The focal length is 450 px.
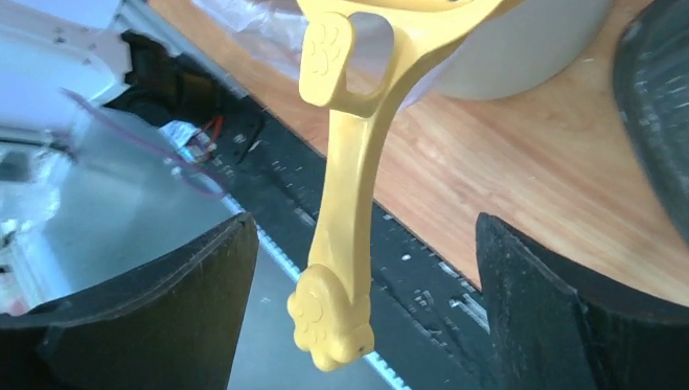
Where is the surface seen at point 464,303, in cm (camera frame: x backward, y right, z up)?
(-40.5, 10.9, -9.8)

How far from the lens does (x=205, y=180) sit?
1.997 feet

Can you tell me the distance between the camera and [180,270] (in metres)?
0.099

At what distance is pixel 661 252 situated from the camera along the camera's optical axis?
32.2 cm

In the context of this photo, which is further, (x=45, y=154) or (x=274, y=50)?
(x=45, y=154)

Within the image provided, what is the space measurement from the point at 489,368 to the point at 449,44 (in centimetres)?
33.8

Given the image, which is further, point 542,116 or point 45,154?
point 45,154

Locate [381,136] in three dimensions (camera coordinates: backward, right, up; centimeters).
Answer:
(-15.2, 1.3, 2.0)

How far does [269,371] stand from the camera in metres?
0.534

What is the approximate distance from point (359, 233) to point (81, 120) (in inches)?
32.10

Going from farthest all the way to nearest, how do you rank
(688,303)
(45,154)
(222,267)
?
(45,154), (688,303), (222,267)

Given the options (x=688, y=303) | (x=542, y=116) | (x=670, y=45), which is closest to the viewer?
(x=670, y=45)

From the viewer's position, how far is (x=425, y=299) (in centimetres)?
42.6

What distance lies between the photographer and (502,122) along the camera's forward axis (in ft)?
1.288

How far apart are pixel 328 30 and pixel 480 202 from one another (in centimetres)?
30.2

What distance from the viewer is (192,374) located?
100mm

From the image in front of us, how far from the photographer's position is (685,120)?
258mm

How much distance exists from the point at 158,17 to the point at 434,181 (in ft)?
1.747

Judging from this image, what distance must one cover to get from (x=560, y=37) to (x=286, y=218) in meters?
0.339

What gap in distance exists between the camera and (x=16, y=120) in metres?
0.756

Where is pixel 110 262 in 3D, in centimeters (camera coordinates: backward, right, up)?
(-73.7, -37.3, -10.8)

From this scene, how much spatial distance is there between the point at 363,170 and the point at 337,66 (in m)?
0.039

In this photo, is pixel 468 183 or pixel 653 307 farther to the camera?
pixel 468 183
